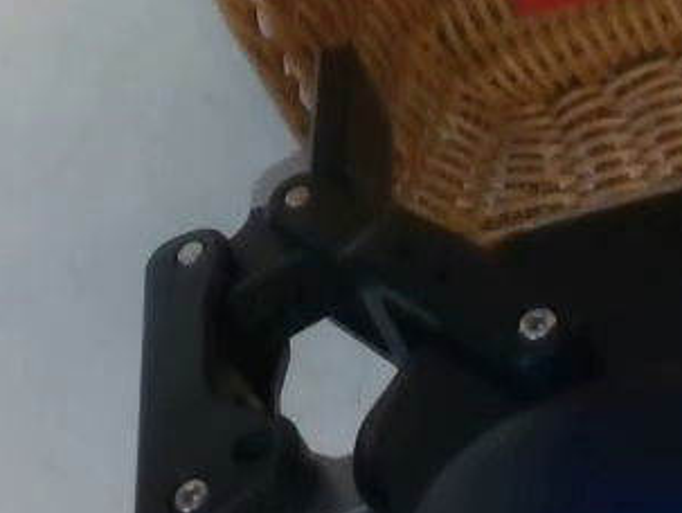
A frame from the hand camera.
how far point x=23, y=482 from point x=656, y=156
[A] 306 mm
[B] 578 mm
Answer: [A] 306 mm
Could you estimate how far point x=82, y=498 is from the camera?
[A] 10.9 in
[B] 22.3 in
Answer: [B] 22.3 in
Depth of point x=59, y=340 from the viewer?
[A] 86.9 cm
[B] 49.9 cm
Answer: [B] 49.9 cm
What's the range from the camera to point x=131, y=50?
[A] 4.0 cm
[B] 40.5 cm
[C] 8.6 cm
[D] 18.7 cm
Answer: [B] 40.5 cm
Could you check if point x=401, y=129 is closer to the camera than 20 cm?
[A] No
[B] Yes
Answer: [A] No
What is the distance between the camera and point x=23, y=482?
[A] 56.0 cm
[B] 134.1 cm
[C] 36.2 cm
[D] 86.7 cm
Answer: [A] 56.0 cm
